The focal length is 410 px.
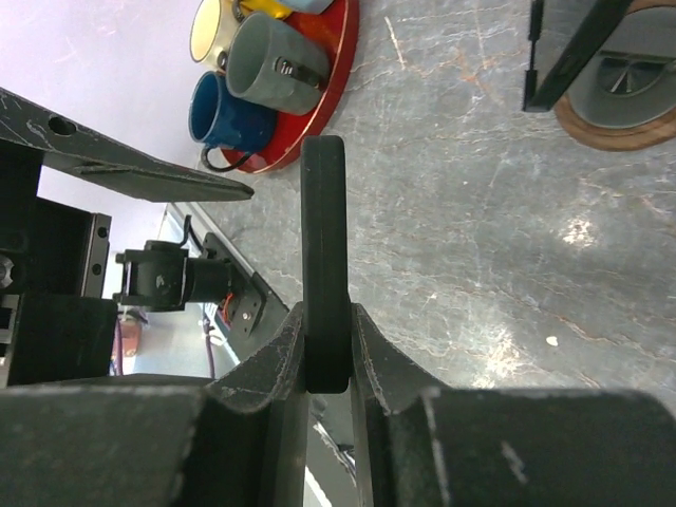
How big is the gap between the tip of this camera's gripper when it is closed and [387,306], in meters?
0.242

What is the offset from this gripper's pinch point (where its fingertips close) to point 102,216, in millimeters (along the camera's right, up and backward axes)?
(-122, 41, -70)

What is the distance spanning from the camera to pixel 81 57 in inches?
24.53

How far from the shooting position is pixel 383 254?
393 mm

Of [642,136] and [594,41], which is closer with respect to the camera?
[594,41]

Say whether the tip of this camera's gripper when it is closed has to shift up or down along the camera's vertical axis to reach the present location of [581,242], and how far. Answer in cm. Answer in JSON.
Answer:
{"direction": "up", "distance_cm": 2.9}

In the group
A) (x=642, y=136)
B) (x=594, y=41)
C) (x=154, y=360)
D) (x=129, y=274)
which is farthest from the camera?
(x=154, y=360)

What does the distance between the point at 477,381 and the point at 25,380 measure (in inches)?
11.02

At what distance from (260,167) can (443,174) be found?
0.283 meters

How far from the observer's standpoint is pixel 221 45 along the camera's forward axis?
50.9 cm

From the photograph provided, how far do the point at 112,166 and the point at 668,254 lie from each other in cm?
29.4

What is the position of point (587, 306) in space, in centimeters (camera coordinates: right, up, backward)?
(16.1, -3.3, -26.1)

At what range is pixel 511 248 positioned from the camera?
0.301 m

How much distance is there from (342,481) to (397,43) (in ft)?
1.411

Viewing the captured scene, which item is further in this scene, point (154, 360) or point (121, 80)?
point (154, 360)

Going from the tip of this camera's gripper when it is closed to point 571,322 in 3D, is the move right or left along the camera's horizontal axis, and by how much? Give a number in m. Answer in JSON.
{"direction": "right", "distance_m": 0.156}

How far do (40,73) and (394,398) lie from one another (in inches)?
29.84

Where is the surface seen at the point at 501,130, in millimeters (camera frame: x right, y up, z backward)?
(126, 95, -314)

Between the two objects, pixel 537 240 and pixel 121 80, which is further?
pixel 121 80

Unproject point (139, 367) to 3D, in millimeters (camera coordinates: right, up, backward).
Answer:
(-411, -236, -859)

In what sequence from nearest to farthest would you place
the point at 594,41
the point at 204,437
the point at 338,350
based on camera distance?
the point at 204,437 < the point at 338,350 < the point at 594,41

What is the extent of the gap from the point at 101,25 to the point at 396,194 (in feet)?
1.815

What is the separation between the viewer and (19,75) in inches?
23.40

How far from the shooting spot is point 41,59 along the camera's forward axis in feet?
1.966

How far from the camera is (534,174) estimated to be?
11.53 inches

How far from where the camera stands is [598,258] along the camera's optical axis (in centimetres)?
26.0

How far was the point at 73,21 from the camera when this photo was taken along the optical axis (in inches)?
23.55
